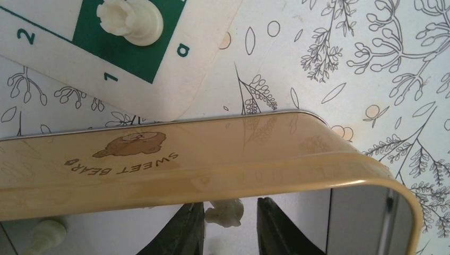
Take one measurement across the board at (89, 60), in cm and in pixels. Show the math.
True span ≈ 8.7 cm
Edge pixels: (14, 60), (211, 60)
Span in the image = 211 − 14 = 197 px
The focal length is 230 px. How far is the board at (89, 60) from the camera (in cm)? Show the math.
Depth = focal length × true span / span in the image = 230 × 8.7 / 197 = 10.2 cm
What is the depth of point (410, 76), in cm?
10.8
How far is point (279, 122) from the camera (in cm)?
10.0
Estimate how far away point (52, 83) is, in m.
0.105
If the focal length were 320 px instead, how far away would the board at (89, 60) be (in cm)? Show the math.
Depth = focal length × true span / span in the image = 320 × 8.7 / 197 = 14.1 cm
